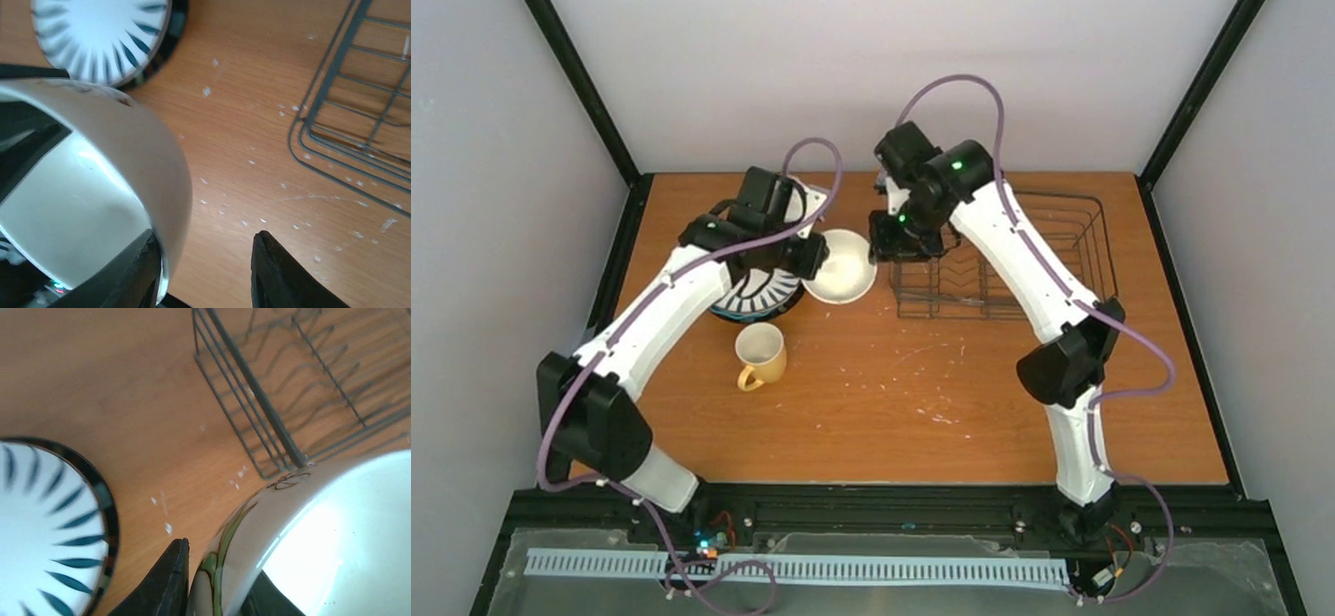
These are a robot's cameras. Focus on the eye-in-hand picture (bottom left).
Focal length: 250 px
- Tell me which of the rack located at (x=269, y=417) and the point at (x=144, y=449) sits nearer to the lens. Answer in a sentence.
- Between the rack located at (x=269, y=417) and the point at (x=144, y=449), the one closer to the camera is the rack located at (x=269, y=417).
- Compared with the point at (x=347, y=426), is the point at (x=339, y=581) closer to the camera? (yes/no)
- Yes
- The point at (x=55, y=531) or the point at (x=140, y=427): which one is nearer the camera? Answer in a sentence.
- Comparing how far the point at (x=55, y=531) and the point at (x=140, y=427) are from the camera, the nearer is the point at (x=55, y=531).
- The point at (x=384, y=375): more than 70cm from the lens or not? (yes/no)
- No
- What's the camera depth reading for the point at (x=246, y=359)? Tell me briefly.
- The camera depth at the point at (x=246, y=359) is 37.3cm.
